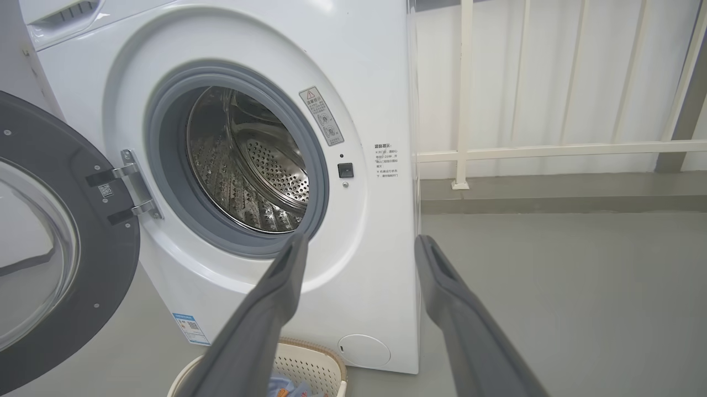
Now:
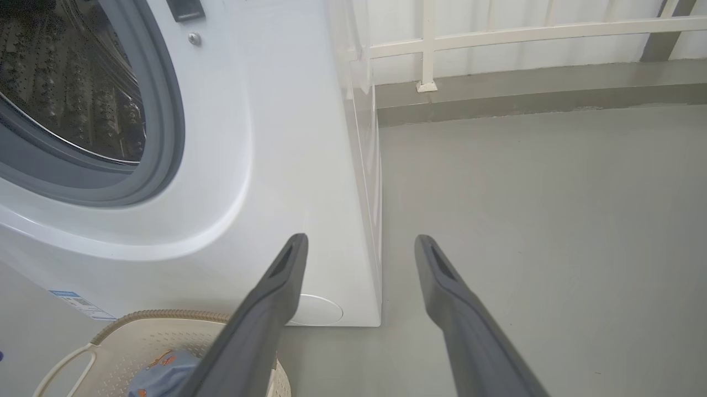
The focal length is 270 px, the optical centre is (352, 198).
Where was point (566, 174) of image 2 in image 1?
[582, 268]
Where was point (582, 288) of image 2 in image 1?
[588, 364]
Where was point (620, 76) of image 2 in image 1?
[634, 186]
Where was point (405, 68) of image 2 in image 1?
[442, 167]
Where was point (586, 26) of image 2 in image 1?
[595, 146]
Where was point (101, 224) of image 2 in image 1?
[244, 267]
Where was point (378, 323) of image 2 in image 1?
[416, 371]
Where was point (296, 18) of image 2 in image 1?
[397, 185]
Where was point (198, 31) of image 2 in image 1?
[348, 181]
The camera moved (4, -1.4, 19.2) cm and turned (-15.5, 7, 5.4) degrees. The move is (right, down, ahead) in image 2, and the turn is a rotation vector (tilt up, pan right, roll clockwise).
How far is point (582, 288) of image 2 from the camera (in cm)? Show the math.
In image 1: (588, 364)
Lens distortion: too large to triangulate
Depth ≈ 42.1 cm
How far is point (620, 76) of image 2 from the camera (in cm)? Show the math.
In image 1: (634, 186)
Lens distortion: too large to triangulate
Depth ≈ 80.8 cm
